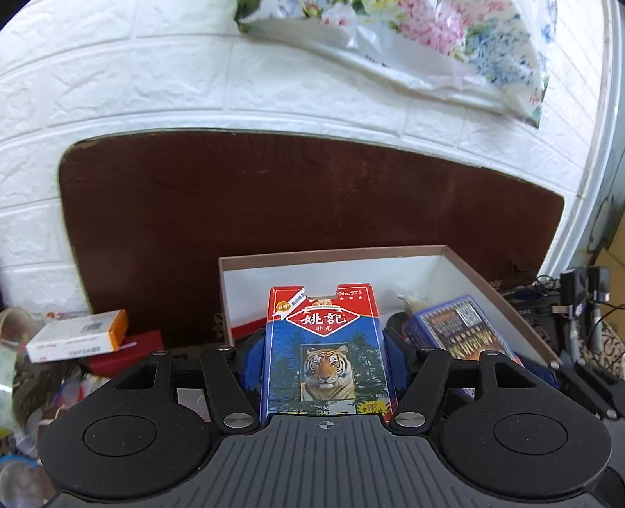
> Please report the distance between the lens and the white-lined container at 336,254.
approximately 0.33 metres
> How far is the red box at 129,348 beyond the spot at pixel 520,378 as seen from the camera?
approximately 0.15 metres
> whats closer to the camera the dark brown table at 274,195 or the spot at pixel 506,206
the dark brown table at 274,195
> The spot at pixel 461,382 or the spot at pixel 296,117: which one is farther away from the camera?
the spot at pixel 296,117
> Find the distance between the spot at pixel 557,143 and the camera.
approximately 0.44 metres
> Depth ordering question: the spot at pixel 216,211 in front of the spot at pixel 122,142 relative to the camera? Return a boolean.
false
